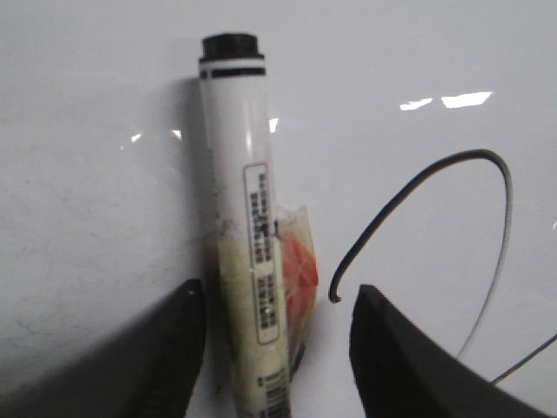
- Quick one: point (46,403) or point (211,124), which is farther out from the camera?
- point (211,124)
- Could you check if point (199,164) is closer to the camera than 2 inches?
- no
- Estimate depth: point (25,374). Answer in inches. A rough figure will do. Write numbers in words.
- four inches
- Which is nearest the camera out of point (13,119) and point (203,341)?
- point (13,119)
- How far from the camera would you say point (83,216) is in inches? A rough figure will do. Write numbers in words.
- four inches
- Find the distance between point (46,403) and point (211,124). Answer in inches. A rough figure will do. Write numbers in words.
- two inches
